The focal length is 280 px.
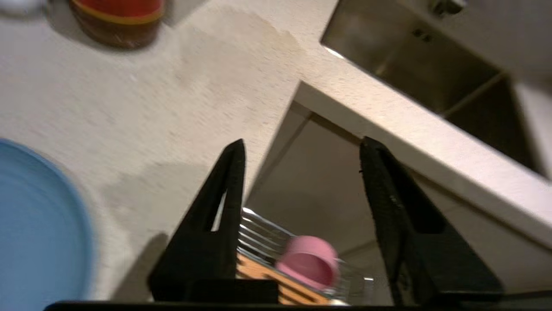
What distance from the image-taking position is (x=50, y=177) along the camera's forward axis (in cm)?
21.2

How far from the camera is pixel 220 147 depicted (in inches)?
11.38

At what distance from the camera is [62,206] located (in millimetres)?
207

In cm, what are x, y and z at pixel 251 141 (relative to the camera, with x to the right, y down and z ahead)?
(-2.7, -1.9, 30.5)

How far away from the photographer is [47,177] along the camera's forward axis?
0.211m

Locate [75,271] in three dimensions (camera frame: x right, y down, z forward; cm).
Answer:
(-13.6, 7.6, 18.9)

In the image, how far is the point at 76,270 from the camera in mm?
189

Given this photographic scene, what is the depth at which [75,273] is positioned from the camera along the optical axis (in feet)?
0.617

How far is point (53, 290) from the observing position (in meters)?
0.181

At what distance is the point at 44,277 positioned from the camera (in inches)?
7.20

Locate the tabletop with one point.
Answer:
(172, 108)
